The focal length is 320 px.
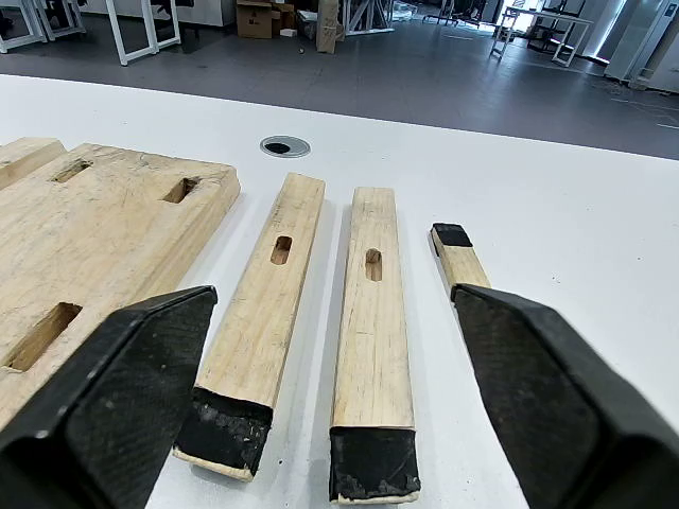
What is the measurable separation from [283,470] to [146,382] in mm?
98

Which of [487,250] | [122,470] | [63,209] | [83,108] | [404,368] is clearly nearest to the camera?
[122,470]

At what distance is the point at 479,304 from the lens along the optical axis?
8.6cm

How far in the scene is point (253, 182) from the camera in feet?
1.025

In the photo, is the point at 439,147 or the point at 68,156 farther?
the point at 439,147

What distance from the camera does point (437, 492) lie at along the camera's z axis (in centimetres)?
14.0

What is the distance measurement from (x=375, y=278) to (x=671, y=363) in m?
0.202

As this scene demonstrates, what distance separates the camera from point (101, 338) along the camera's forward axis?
0.062m

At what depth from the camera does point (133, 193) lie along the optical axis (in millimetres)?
236

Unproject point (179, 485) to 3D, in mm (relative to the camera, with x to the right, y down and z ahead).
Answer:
(-65, 87, 133)

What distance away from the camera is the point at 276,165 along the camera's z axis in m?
0.343

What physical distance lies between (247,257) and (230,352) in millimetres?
97

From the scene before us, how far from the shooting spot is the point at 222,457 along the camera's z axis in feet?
0.408

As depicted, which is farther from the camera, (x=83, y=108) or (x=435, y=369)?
(x=83, y=108)

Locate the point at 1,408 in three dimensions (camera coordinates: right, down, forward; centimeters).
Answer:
(-13.2, 5.3, 12.3)

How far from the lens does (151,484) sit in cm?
6.8

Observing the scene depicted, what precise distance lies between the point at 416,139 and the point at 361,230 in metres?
0.258

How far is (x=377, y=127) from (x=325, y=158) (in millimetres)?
129

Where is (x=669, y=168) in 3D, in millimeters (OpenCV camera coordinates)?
(482, -153, 458)

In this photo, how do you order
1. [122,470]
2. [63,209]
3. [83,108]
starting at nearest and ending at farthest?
[122,470]
[63,209]
[83,108]

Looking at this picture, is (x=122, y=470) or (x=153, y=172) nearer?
(x=122, y=470)

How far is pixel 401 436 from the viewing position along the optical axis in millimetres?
131

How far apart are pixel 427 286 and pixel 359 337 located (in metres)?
0.088
